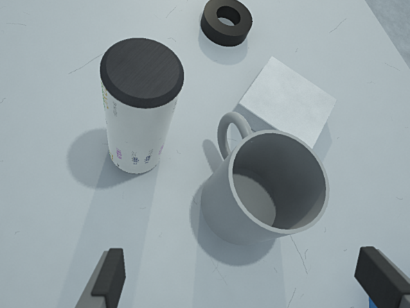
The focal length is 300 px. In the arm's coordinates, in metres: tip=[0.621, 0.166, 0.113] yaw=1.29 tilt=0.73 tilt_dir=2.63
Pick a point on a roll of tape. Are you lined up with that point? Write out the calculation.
Roll of tape: at (229, 13)
Going straight down, the gripper lands at: (173, 270)
Error right in the image ~ 0.067 m
Error up in the image ~ 0.316 m
Image right, in the arm's axes = (cos(yaw), sin(yaw)) = (cos(1.29), sin(1.29)) = (0.277, 0.961)
Image up, in the arm's axes = (-sin(yaw), cos(yaw)) = (-0.961, 0.277)
Move = error right * image right + error up * image up = 0.067 * (0.277, 0.961) + 0.316 * (-0.961, 0.277) = (-0.285, 0.152) m
Target = tip + move = (0.621, 0.166) + (-0.285, 0.152) = (0.336, 0.318) m
Length of the move = sqrt((-0.285)**2 + 0.152**2) = 0.323 m
Lined up (within 0.02 m)? 0.323 >= 0.02, so no
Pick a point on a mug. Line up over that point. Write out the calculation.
Mug: at (263, 186)
Going straight down, the gripper lands at: (173, 270)
Error right in the image ~ 0.094 m
Error up in the image ~ 0.084 m
Image right, in the arm's axes = (cos(yaw), sin(yaw)) = (cos(1.29), sin(1.29)) = (0.277, 0.961)
Image up, in the arm's axes = (-sin(yaw), cos(yaw)) = (-0.961, 0.277)
Move = error right * image right + error up * image up = 0.094 * (0.277, 0.961) + 0.084 * (-0.961, 0.277) = (-0.055, 0.114) m
Target = tip + move = (0.621, 0.166) + (-0.055, 0.114) = (0.566, 0.280) m
Length of the move = sqrt((-0.055)**2 + 0.114**2) = 0.127 m
Lined up already (within 0.02 m)? 0.127 >= 0.02, so no
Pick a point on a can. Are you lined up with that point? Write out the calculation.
Can: at (139, 100)
Going straight down, the gripper lands at: (173, 270)
Error right in the image ~ -0.042 m
Error up in the image ~ 0.093 m
Image right, in the arm's axes = (cos(yaw), sin(yaw)) = (cos(1.29), sin(1.29)) = (0.277, 0.961)
Image up, in the arm's axes = (-sin(yaw), cos(yaw)) = (-0.961, 0.277)
Move = error right * image right + error up * image up = -0.042 * (0.277, 0.961) + 0.093 * (-0.961, 0.277) = (-0.101, -0.015) m
Target = tip + move = (0.621, 0.166) + (-0.101, -0.015) = (0.520, 0.151) m
Length of the move = sqrt((-0.101)**2 + (-0.015)**2) = 0.102 m
Lined up (within 0.02 m)? 0.102 >= 0.02, so no
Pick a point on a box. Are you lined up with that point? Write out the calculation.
Box: at (286, 103)
Going straight down, the gripper lands at: (173, 270)
Error right in the image ~ 0.121 m
Error up in the image ~ 0.175 m
Image right, in the arm's axes = (cos(yaw), sin(yaw)) = (cos(1.29), sin(1.29)) = (0.277, 0.961)
Image up, in the arm's axes = (-sin(yaw), cos(yaw)) = (-0.961, 0.277)
Move = error right * image right + error up * image up = 0.121 * (0.277, 0.961) + 0.175 * (-0.961, 0.277) = (-0.135, 0.165) m
Target = tip + move = (0.621, 0.166) + (-0.135, 0.165) = (0.486, 0.331) m
Length of the move = sqrt((-0.135)**2 + 0.165**2) = 0.213 m
Lined up (within 0.02 m)? 0.213 >= 0.02, so no
